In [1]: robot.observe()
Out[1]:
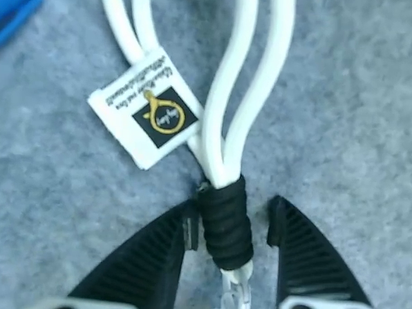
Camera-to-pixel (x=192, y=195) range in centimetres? 14
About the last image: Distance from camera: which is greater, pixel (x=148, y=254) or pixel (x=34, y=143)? pixel (x=34, y=143)
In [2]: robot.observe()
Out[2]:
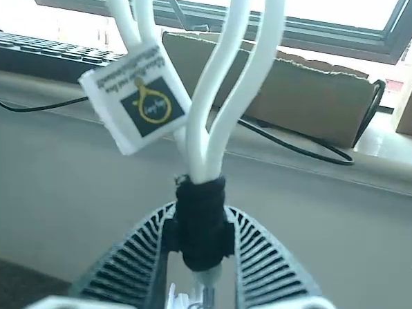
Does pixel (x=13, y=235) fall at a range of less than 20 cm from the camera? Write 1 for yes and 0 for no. 0
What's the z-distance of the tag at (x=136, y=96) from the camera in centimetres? 10
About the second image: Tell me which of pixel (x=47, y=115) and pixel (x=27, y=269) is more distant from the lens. pixel (x=27, y=269)
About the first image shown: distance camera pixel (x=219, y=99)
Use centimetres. 12
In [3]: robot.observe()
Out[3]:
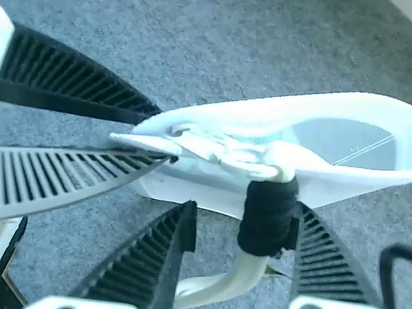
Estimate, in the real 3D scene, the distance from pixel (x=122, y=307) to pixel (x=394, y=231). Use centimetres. 35
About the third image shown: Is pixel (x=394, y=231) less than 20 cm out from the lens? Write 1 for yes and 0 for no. 0
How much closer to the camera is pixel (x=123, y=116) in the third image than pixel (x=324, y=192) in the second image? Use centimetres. 18
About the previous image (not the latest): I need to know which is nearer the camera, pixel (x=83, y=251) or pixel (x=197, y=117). pixel (x=197, y=117)
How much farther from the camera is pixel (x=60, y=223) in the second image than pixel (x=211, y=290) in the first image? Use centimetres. 26
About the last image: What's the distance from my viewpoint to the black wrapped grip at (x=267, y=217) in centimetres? 11
